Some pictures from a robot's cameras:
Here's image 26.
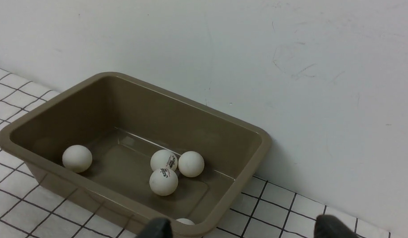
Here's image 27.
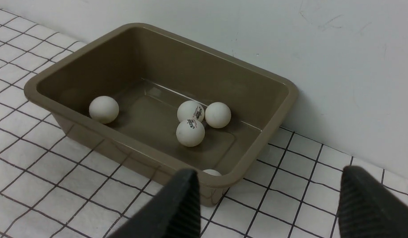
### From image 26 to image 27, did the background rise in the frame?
yes

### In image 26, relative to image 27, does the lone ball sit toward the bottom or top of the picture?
bottom

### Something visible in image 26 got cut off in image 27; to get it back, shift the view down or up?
up

